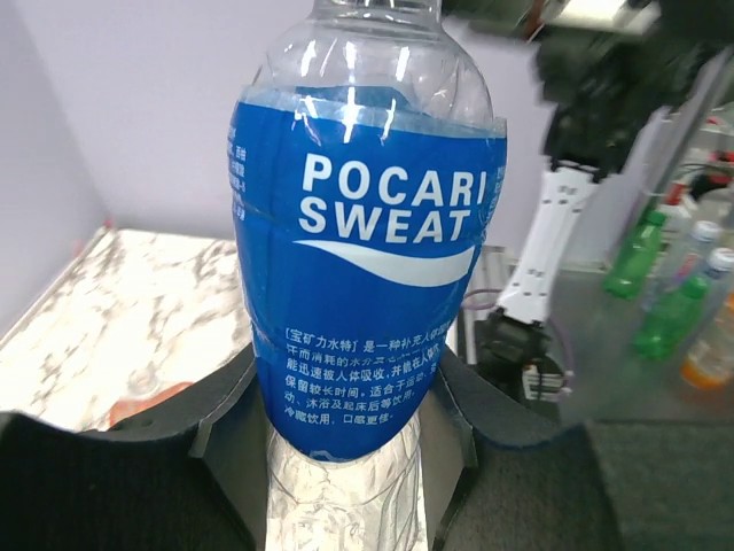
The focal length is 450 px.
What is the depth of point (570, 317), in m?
0.790
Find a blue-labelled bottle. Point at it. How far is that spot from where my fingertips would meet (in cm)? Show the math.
Where the fingertips would meet: pixel (350, 338), depth: about 14.9 cm
Blue-labelled bottle: pixel (368, 140), depth: about 7.1 cm
Forward = object depth - fingertip depth = 7.1 - 14.9 = -7.8 cm
Right of the fingertips: about 0.6 cm
Down from the fingertips: about -4.1 cm
Straight-line distance = sqrt(forward^2 + right^2 + down^2) = sqrt((-7.8)^2 + 0.6^2 + (-4.1)^2) = 8.8 cm
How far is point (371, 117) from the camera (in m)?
0.071
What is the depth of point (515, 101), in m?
0.718
